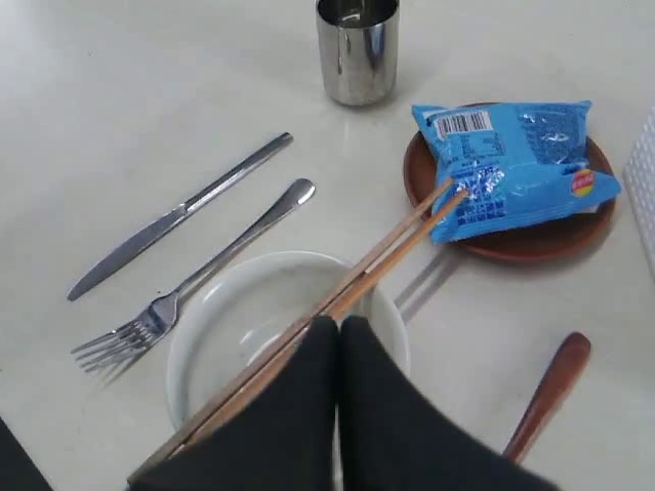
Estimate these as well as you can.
Prompt: Is point [94, 237] less than 0.6 metres out from the lens?
A: Yes
B: No
Response: A

Prompt: please estimate depth for point [179, 127]
A: 0.445 metres
B: 0.098 metres
C: 0.208 metres
D: 0.951 metres
Response: A

Prompt: Pick the farther one: point [197, 75] or point [31, 476].
A: point [31, 476]
B: point [197, 75]
Response: B

Prompt: Please estimate how far point [185, 330] lies from point [617, 86].
A: 0.663 metres
B: 0.408 metres
C: 1.747 metres
D: 1.076 metres
Response: B

Prompt: Which lies at a shorter distance from the camera: point [456, 443] or point [617, 86]?
A: point [617, 86]
B: point [456, 443]
Response: B

